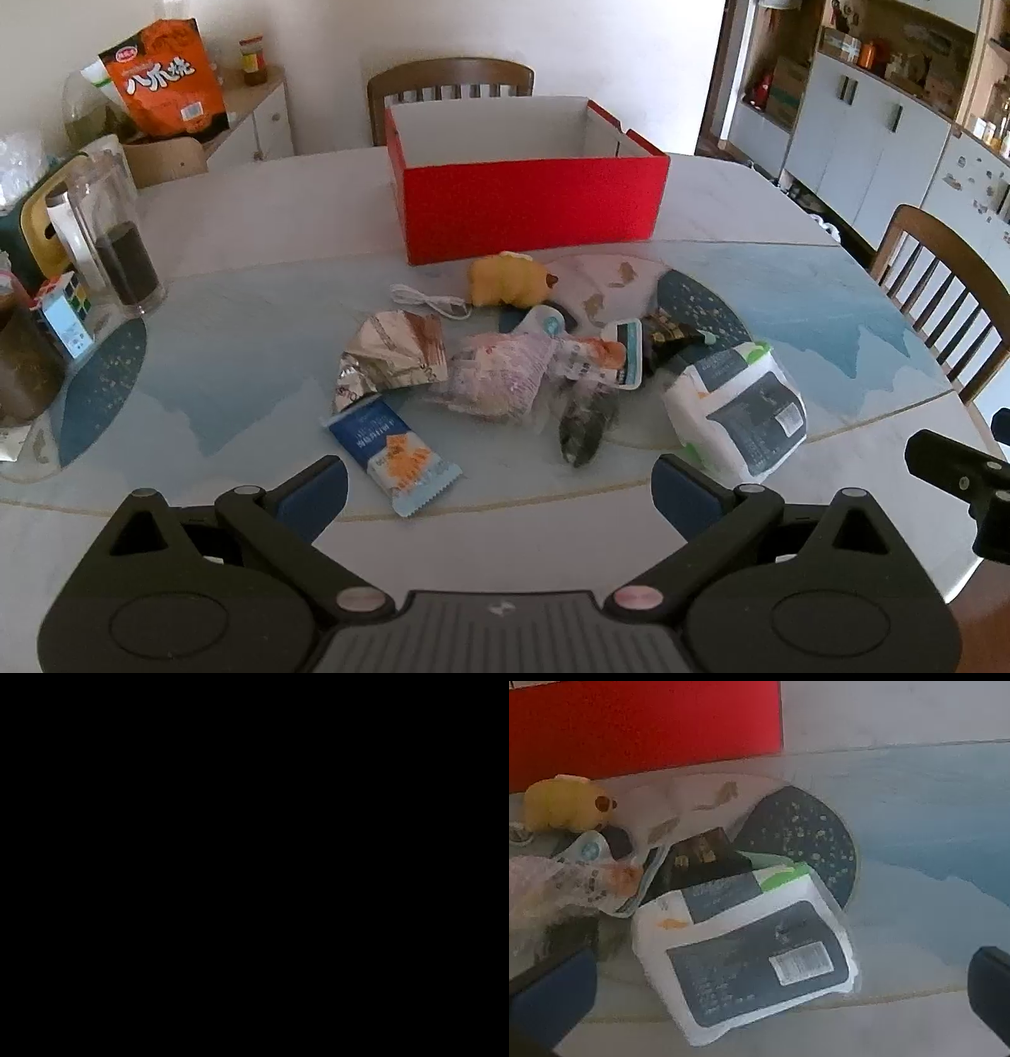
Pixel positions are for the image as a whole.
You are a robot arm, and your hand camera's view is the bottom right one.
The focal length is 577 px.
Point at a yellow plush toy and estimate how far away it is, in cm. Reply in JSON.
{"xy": [563, 804], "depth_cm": 44.0}
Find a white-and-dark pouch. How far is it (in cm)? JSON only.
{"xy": [752, 954], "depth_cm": 30.8}
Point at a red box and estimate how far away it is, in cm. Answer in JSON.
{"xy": [637, 721], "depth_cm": 50.9}
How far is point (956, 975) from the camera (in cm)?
33.9
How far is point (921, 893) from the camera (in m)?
0.40
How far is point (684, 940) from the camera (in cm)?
31.8
